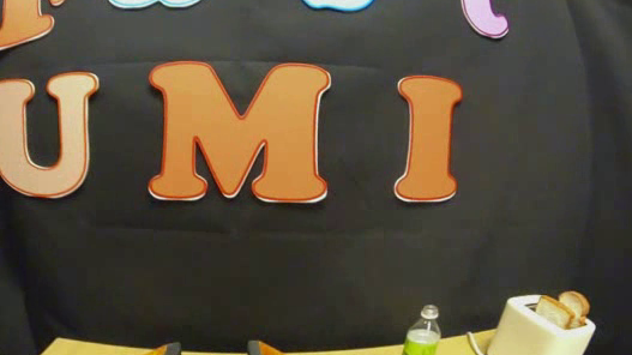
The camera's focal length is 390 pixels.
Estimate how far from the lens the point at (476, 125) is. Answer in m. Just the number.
0.87
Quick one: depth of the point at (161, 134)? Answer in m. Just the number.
0.73
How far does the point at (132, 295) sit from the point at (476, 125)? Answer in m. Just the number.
0.93
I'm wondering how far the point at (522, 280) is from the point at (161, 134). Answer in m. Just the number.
1.02
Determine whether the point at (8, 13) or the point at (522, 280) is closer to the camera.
point at (8, 13)
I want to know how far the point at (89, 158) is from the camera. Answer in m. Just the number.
0.71
